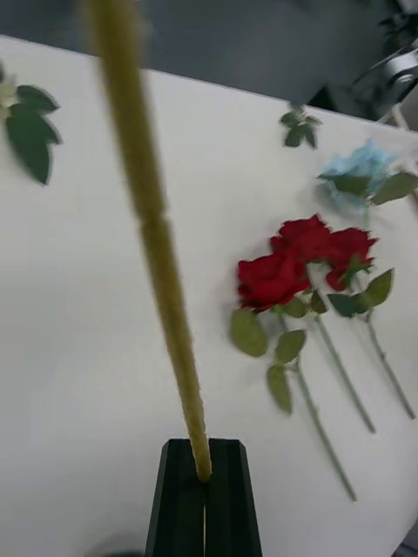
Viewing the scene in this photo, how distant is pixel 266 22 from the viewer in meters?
2.71

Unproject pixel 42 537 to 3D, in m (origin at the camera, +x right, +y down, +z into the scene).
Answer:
(-0.121, 0.190, 0.248)

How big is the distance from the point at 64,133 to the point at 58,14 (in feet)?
5.50

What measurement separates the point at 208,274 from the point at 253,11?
3.11 meters

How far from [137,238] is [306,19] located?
3871 mm

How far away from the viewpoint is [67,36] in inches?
60.99

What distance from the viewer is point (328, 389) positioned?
1.486 feet

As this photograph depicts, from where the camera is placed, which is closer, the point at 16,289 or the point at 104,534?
the point at 104,534

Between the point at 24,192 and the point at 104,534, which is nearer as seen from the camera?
the point at 104,534

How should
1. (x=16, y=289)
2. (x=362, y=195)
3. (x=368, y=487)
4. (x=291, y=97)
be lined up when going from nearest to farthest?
1. (x=16, y=289)
2. (x=368, y=487)
3. (x=362, y=195)
4. (x=291, y=97)

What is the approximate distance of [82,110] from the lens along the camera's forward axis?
0.42 metres

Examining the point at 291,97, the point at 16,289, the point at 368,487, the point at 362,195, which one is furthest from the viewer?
the point at 291,97

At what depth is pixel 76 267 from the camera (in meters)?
0.34

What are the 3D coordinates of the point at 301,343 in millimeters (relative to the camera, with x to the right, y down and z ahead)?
(110, 75, 396)

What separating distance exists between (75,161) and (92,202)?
0.180 feet

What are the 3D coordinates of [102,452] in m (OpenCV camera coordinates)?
(-0.089, 0.148, 0.290)

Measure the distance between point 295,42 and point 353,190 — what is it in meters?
2.94

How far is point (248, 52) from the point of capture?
2365mm

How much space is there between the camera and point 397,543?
0.41 metres

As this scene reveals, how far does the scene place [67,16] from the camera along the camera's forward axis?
1599 millimetres

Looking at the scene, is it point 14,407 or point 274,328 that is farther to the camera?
point 274,328

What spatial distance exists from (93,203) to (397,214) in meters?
0.69

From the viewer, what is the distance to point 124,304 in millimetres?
351
